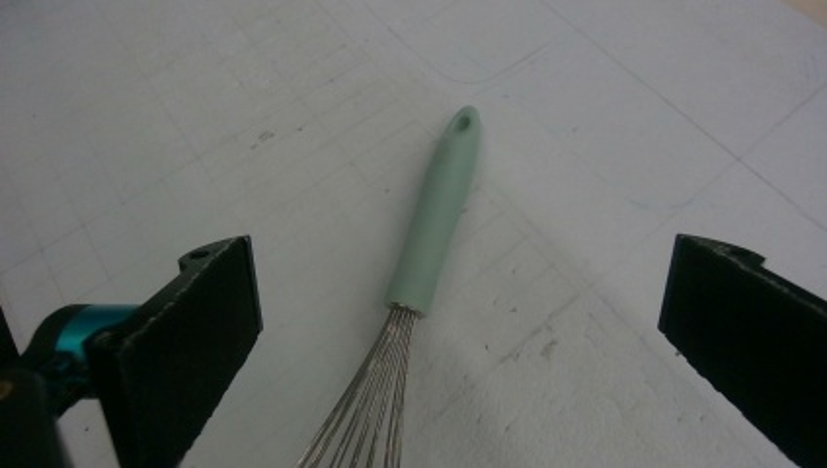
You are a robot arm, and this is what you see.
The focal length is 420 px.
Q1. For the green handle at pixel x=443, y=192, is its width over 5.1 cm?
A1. no

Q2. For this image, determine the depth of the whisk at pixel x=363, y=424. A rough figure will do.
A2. approx. 19 cm

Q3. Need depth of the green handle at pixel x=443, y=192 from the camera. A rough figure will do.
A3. approx. 22 cm

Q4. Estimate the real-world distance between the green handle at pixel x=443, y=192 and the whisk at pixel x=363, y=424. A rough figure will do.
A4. approx. 12 cm

